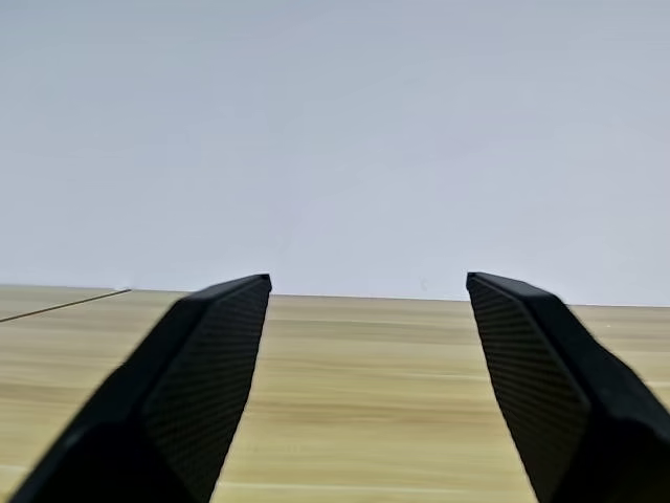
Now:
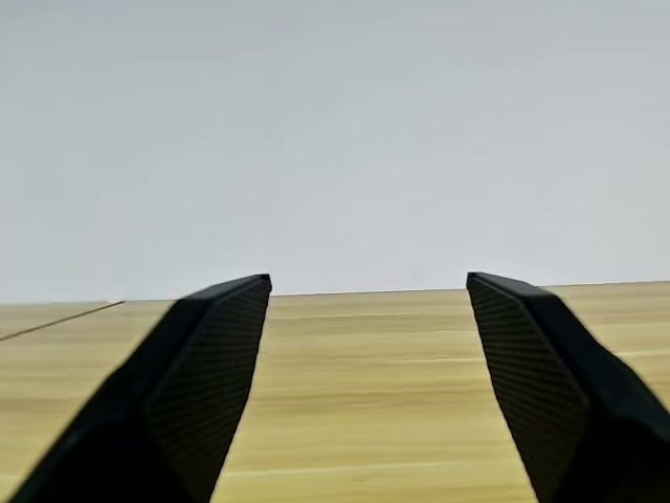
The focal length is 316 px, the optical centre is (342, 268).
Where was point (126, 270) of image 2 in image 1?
[132, 259]
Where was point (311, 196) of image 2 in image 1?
[325, 197]
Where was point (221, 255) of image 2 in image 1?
[229, 250]
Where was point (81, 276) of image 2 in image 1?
[87, 262]
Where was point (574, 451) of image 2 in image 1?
on the gripper
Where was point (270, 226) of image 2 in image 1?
[281, 225]
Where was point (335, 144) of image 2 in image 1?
[353, 145]
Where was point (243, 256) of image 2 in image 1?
[251, 253]
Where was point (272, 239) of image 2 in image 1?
[282, 238]
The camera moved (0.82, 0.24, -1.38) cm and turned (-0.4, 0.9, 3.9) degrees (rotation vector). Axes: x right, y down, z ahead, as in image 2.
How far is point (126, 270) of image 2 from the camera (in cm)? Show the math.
In image 1: (132, 259)
Lens distortion: small
Without the rotation = (132, 259) rotated by (0.4, -0.9, -3.9) degrees = (125, 271)
Disparity in x = 125 - 126 = -1 px, too small to triangulate
Depth: about 62.5 cm
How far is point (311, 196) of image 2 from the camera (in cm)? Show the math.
In image 1: (325, 197)
Lens distortion: small
Without the rotation = (325, 197) rotated by (0.4, -0.9, -3.9) degrees = (315, 196)
Disparity in x = 315 - 311 = 4 px, too small to triangulate
Depth: about 58.4 cm
